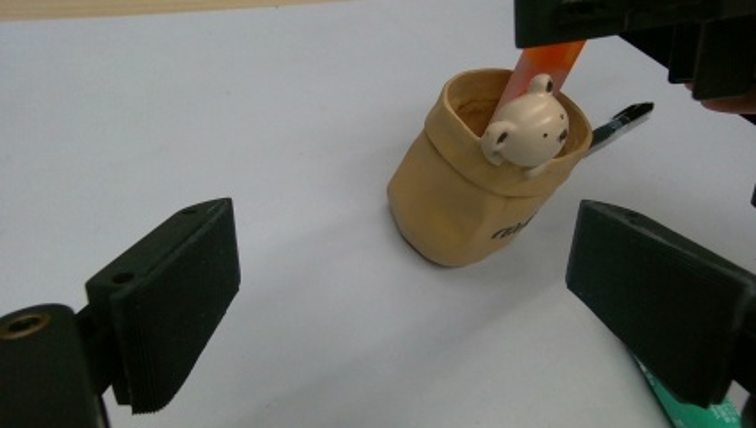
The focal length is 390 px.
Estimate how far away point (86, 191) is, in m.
0.19
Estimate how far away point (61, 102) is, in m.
0.23
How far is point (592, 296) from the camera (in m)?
0.09
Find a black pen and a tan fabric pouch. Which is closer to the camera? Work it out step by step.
Black pen: pixel (626, 120), depth ≈ 33.0 cm
Tan fabric pouch: pixel (466, 202), depth ≈ 17.4 cm
Depths: 17.4 < 33.0
Closer: tan fabric pouch
